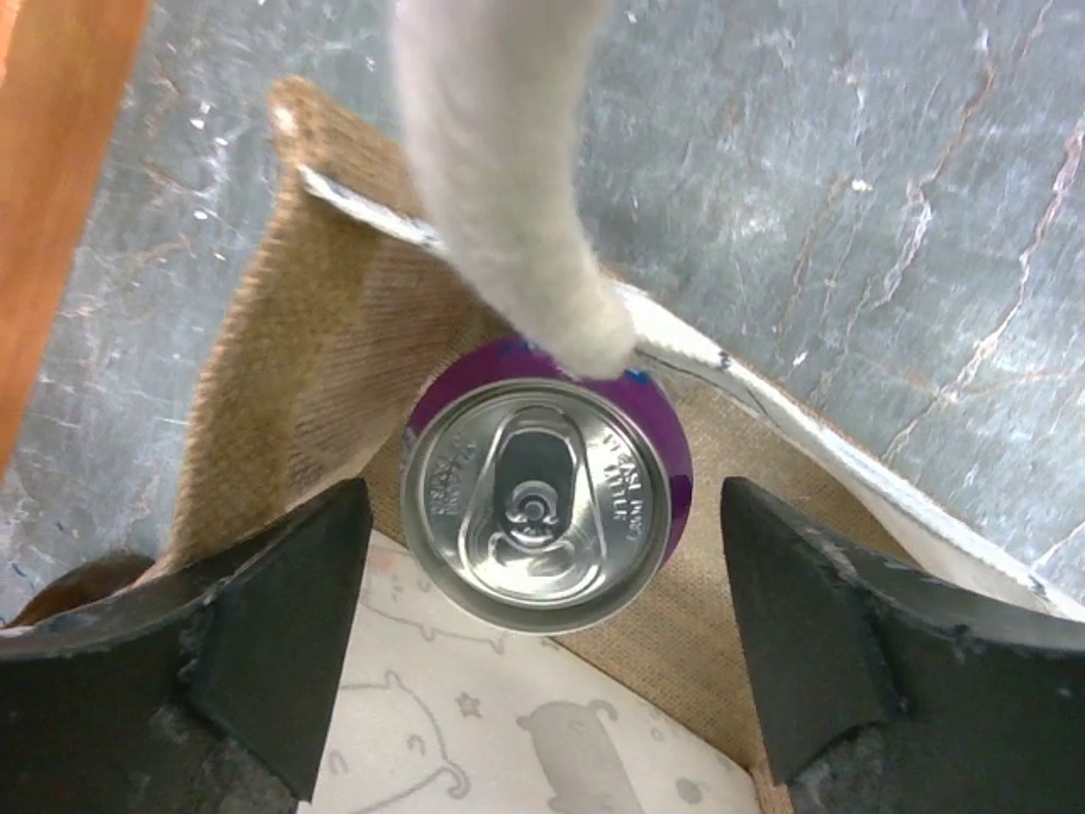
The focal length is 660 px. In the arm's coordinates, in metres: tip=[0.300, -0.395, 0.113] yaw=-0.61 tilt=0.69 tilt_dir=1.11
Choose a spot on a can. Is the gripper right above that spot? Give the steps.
Can: at (548, 482)
Where the gripper would land: (542, 491)
Gap right in the image ≈ 0.004 m
Gap up in the image ≈ 0.009 m
Image right, in the arm's axes = (cos(yaw), sin(yaw)) = (cos(-0.61), sin(-0.61)) = (0.820, -0.573)
Image up, in the arm's axes = (-sin(yaw), cos(yaw)) = (0.573, 0.820)
Move = gap right × image right + gap up × image up = 0.004 × (0.820, -0.573) + 0.009 × (0.573, 0.820) = (0.008, 0.005) m
New position = tip + move = (0.300, -0.395) + (0.008, 0.005) = (0.308, -0.390) m
Length of the move = √(0.008² + 0.005²) = 0.009 m
Lined up (within 0.02 m)? 0.009 < 0.02, so yes
